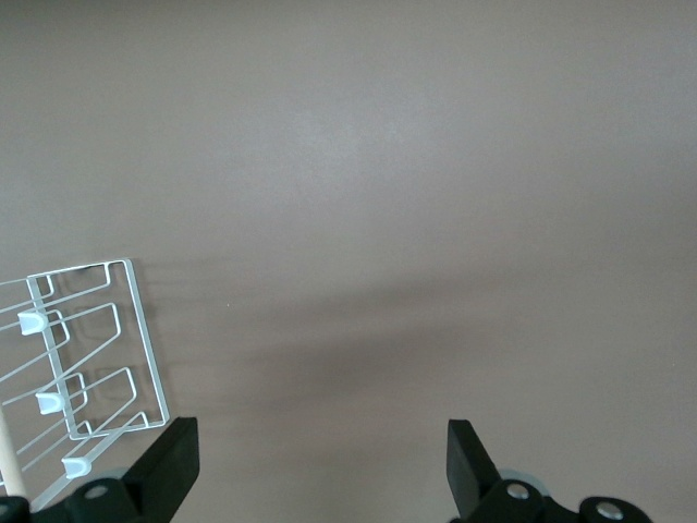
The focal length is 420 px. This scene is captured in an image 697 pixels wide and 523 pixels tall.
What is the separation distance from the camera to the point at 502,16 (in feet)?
1.597

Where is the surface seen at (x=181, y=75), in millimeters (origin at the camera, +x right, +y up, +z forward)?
(-205, 229, 503)

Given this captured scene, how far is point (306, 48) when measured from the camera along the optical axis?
496 mm

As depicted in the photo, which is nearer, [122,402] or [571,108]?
[571,108]

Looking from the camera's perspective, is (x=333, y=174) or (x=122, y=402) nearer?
(x=333, y=174)

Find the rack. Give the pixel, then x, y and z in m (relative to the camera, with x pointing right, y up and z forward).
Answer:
(86, 360), at (-0.344, -0.122, 0.542)

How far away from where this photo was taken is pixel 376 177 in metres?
0.514

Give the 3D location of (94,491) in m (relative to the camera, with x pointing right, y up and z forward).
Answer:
(-0.063, -0.055, 0.102)

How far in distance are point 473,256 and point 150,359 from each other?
43.6 centimetres

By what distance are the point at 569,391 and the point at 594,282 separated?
14.6 centimetres

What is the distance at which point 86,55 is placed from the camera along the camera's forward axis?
50.2cm

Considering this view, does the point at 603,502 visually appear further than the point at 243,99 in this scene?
No

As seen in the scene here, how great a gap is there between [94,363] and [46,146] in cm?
28.2

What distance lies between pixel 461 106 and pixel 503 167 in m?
0.089

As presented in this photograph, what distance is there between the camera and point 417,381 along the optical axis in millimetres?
548

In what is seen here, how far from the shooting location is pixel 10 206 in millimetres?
529

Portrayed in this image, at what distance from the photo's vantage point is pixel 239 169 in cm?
51.7

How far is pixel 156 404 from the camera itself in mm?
560
